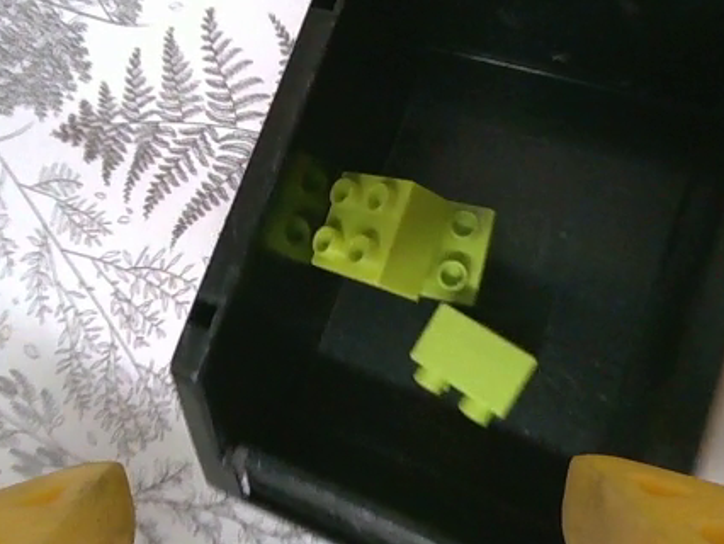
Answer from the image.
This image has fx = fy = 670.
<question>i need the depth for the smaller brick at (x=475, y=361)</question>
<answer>roughly 7.6 inches</answer>
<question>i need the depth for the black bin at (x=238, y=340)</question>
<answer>roughly 7.1 inches</answer>
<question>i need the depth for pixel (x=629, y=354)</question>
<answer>roughly 8.3 inches</answer>
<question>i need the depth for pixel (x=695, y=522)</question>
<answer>roughly 2.9 inches</answer>
